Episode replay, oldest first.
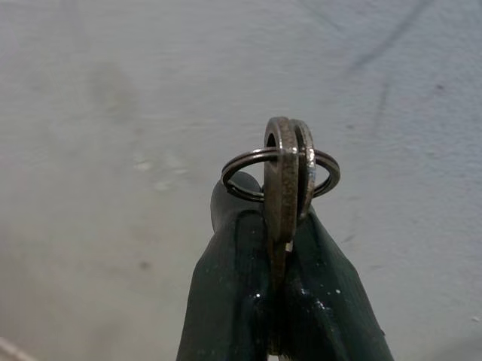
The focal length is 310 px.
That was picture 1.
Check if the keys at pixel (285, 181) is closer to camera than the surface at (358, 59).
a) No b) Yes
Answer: b
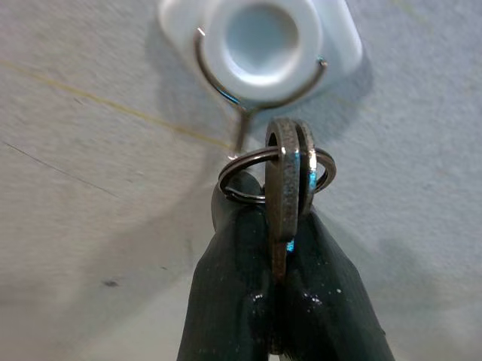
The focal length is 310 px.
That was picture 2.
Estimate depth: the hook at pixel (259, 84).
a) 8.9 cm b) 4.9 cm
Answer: a
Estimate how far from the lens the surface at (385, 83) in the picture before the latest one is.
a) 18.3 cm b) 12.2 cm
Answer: a
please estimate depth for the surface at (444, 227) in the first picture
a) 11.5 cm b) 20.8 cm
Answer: b
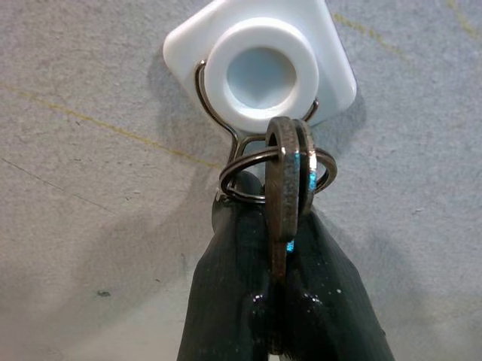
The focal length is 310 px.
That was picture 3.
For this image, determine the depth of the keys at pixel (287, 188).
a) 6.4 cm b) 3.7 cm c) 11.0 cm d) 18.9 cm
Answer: a
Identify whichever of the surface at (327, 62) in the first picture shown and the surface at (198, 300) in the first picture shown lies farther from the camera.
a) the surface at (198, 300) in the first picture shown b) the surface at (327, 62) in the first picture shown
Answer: b
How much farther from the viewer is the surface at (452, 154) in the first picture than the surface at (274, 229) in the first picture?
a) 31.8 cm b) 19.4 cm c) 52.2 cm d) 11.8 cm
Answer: d
